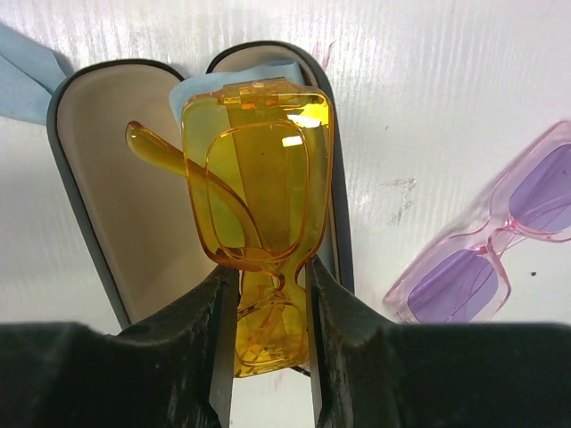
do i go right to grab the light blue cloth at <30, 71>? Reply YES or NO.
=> NO
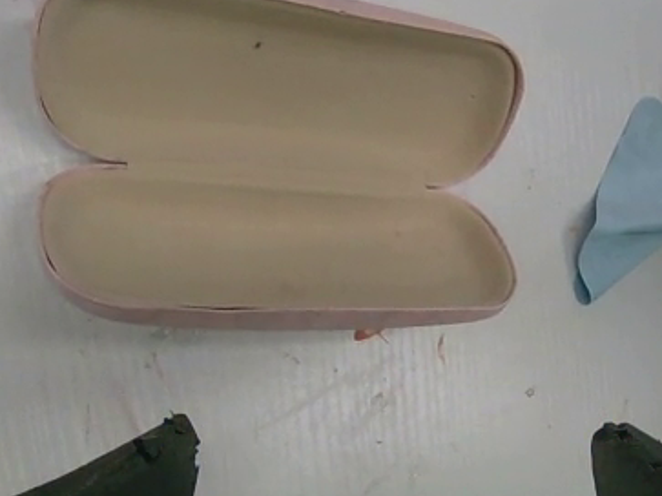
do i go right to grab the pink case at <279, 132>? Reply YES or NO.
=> NO
